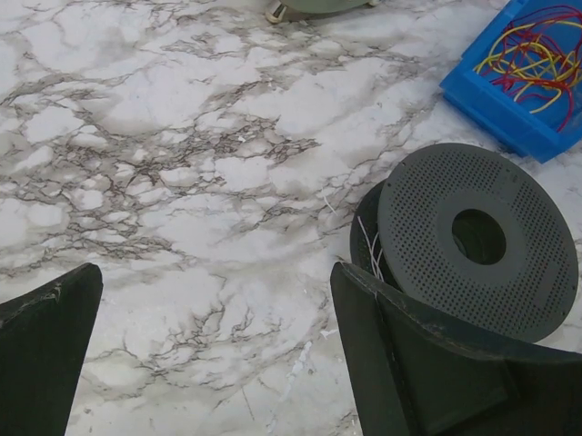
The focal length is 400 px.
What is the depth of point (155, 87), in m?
0.45
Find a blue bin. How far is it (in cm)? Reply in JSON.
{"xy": [526, 132], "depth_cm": 44.1}
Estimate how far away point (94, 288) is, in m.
0.14
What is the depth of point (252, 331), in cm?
36.6
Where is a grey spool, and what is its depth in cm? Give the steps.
Location: (476, 236)
Endpoints: (381, 193), (576, 280)
Apparent span = √((576 − 381)² + (280 − 193)²) = 214 px
Physical span ≈ 19.7 cm
Distance = focal length × physical span ÷ apparent span = 400 × 19.7 ÷ 214 = 36.8 cm
